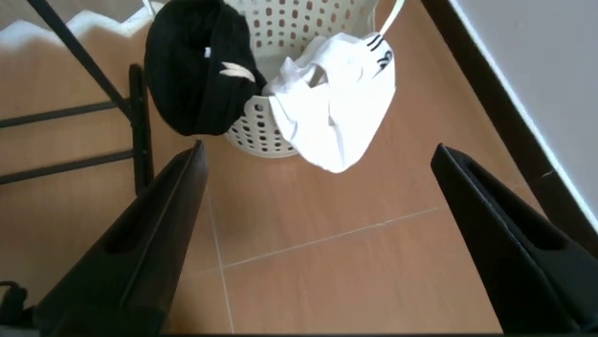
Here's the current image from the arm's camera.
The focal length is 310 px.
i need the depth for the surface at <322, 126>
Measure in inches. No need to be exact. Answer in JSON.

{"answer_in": 21}

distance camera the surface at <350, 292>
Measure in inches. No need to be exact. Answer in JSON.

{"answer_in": 27}

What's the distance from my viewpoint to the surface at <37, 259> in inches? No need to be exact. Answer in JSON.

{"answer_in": 27}

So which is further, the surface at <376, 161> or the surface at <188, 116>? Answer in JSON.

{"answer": "surface at <376, 161>"}

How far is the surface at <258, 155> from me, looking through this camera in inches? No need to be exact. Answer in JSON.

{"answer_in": 31}

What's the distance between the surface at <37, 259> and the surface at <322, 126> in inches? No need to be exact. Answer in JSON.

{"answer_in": 28}

